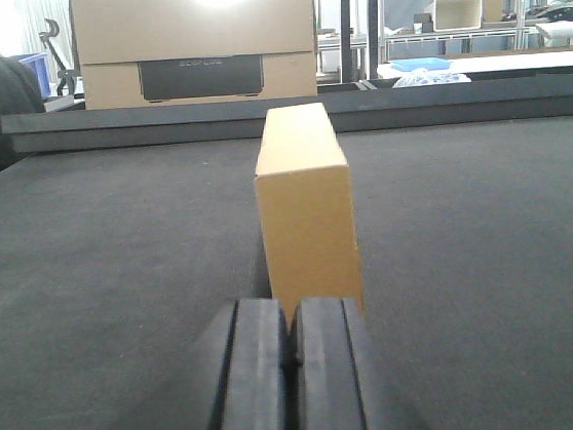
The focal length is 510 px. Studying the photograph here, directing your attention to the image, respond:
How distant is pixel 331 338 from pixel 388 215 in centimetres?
50.6

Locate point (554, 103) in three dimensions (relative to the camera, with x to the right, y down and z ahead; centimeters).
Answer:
(52.2, -21.9, 99.7)

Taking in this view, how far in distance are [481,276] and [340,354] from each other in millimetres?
386

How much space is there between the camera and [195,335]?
39.4 centimetres

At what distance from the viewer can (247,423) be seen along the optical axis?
7.6 cm

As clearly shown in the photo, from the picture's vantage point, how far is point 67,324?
420 millimetres

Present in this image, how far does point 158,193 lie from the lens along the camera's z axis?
2.373 ft

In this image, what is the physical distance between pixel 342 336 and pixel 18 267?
1.701 feet

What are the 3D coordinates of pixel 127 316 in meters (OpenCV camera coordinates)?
(-0.130, 0.083, 0.424)

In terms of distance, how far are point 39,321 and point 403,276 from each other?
1.013 ft

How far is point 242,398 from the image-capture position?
81 mm

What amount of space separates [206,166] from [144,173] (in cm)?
10.2

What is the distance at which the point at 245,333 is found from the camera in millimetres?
98

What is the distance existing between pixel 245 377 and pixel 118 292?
0.404 meters

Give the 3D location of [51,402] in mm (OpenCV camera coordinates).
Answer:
(-151, 121, 335)

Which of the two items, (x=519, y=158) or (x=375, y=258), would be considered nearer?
(x=375, y=258)

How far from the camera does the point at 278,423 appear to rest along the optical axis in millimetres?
77

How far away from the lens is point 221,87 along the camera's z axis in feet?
3.239

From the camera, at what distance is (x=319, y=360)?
9.0 centimetres

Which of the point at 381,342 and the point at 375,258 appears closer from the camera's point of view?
the point at 381,342

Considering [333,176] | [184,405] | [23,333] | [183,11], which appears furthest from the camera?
[183,11]

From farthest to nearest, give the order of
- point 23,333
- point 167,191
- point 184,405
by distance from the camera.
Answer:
1. point 167,191
2. point 23,333
3. point 184,405

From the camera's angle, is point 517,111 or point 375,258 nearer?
point 375,258
